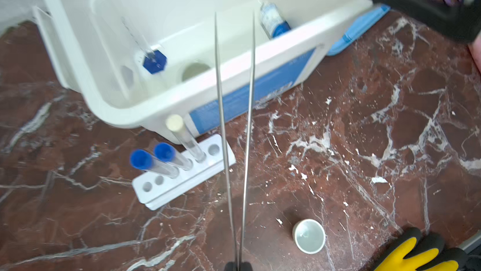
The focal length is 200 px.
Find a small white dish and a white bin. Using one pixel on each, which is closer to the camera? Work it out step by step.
Small white dish: pixel (308, 231), depth ≈ 30.6 cm
White bin: pixel (92, 48), depth ≈ 20.0 cm
Depths: 20.0 < 30.6
Closer to the camera: white bin
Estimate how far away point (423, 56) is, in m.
0.392
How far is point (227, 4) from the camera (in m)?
0.368
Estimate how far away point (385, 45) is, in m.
0.392
